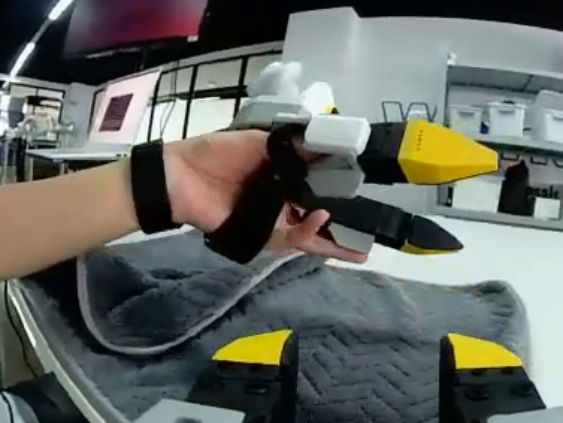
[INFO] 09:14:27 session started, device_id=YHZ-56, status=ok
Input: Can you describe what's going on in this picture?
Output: A person's hand is strapped into a hand-held gripper device and reaches in from the left. Below it, a fuzzy piece of fabric lies on a white surface, with another pair of gripper jaws at the bottom edge. Behind are shelves holding bins, in what looks like a bright lab or workshop.
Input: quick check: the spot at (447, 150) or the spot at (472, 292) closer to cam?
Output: The spot at (447, 150).
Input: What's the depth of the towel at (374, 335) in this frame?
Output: 23.2 centimetres.
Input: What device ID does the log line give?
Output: The device ID in the log is YHZ-56.
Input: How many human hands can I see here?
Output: One hand.
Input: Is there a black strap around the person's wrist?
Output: Yes, there is.
